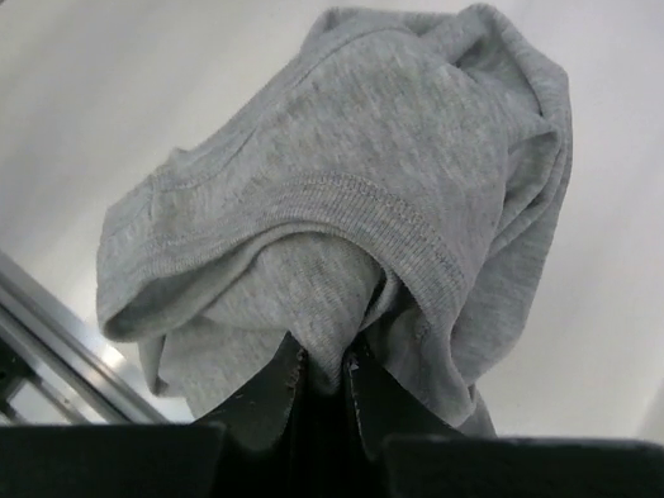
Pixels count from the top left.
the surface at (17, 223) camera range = 41.8 centimeters
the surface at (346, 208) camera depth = 11.7 centimeters
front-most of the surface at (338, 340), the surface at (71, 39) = the surface at (338, 340)
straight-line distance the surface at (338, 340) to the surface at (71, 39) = 47.2 centimeters
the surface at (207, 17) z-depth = 45.0 centimeters
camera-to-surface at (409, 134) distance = 12.6 centimeters
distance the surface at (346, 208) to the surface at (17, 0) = 52.5 centimeters
